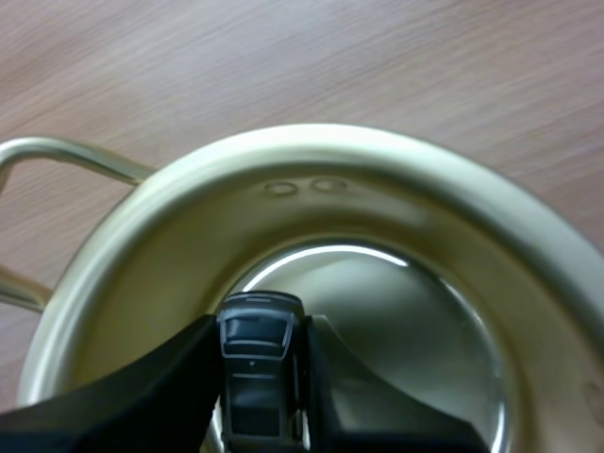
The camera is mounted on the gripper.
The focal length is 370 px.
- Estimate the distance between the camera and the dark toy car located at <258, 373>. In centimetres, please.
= 10.1
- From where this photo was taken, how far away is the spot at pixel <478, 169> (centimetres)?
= 7.8
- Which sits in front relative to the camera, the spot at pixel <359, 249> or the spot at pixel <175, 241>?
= spot at pixel <175, 241>
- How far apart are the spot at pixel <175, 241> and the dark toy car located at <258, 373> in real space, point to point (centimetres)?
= 4.7
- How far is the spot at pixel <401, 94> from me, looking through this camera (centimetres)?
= 15.7
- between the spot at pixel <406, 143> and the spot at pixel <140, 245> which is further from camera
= spot at pixel <140, 245>
